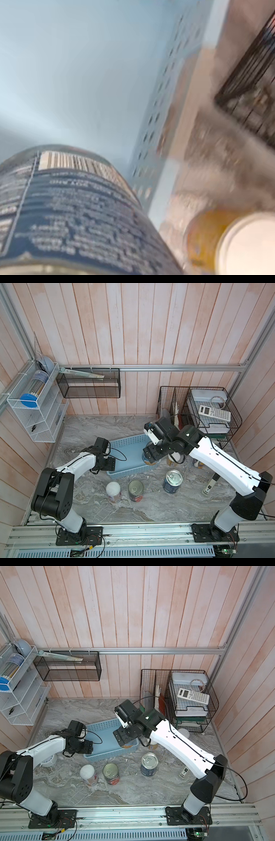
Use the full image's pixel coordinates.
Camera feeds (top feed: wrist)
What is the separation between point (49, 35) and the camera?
0.344 meters

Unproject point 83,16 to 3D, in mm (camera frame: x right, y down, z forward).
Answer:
(-54, -107, 353)

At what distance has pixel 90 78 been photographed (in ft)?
1.143

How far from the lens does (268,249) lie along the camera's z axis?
0.292 m

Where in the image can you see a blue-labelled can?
(55, 229)

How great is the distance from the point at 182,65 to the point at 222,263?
14.3cm

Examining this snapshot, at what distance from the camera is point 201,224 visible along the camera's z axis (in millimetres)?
339

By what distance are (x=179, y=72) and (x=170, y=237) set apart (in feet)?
0.460

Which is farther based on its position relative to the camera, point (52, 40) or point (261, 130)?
point (261, 130)

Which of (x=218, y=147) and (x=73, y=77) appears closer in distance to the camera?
(x=73, y=77)

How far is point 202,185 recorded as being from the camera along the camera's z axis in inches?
14.35

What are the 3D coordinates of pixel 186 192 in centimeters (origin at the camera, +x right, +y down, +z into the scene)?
(4.1, 4.8, 36.0)

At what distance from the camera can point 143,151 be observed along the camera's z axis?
34.1 cm

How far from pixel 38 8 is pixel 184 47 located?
0.458 ft

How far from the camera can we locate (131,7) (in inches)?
14.33

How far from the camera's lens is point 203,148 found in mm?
368

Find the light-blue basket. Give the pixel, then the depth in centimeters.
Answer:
(26, 47), 33.8 centimeters

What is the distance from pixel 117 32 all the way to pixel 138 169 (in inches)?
4.84
